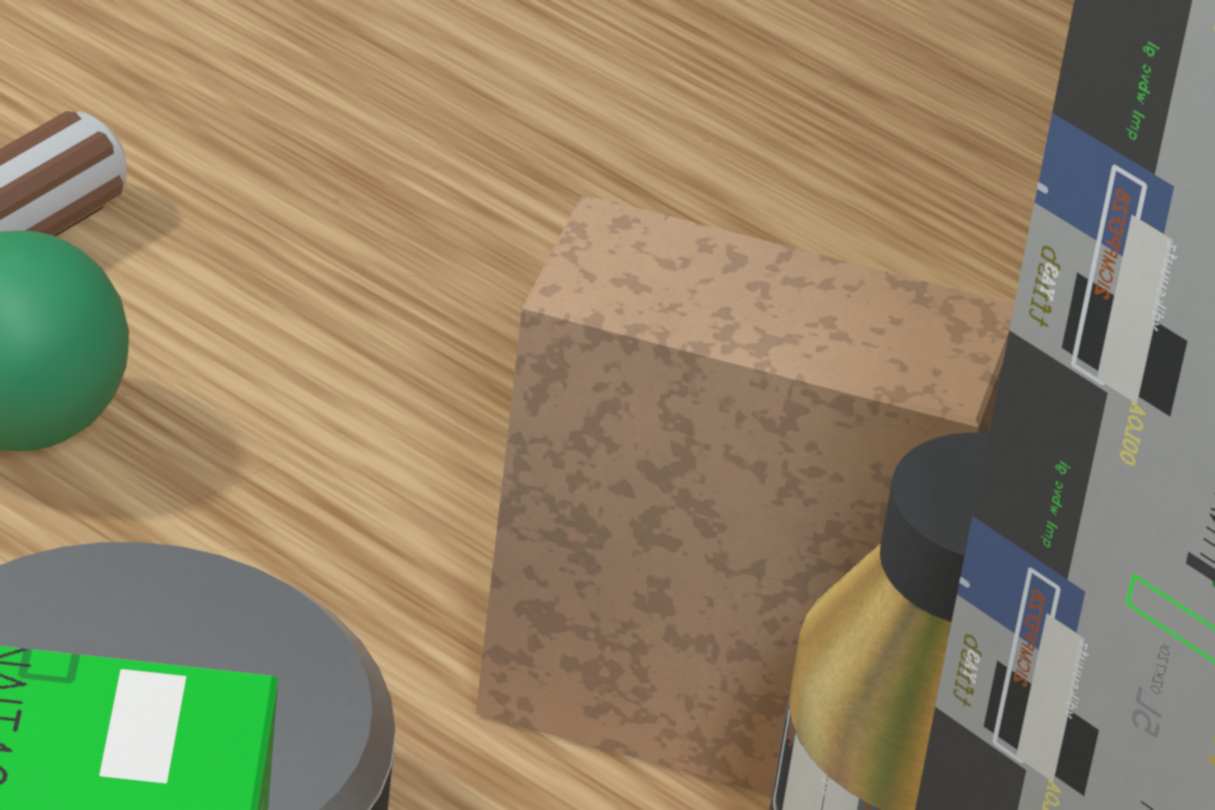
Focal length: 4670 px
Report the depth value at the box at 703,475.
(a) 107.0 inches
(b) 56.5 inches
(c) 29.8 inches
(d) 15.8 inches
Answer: (c) 29.8 inches
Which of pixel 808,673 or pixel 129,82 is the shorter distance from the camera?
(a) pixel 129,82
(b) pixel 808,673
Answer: (b) pixel 808,673
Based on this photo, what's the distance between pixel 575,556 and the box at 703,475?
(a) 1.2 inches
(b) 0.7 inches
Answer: (a) 1.2 inches
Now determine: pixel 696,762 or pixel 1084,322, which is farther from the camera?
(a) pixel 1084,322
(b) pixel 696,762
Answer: (b) pixel 696,762
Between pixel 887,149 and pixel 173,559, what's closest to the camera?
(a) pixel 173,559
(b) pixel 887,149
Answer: (a) pixel 173,559
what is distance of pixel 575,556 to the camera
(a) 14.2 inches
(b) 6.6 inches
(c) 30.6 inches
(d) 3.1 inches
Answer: (c) 30.6 inches
